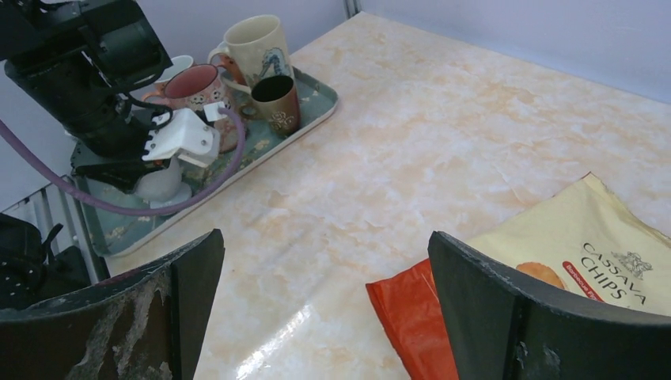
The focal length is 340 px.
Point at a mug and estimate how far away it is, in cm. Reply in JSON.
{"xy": [264, 39], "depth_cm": 50.4}
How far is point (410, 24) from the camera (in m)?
0.719
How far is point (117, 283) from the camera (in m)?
0.089
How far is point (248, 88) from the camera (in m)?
0.595
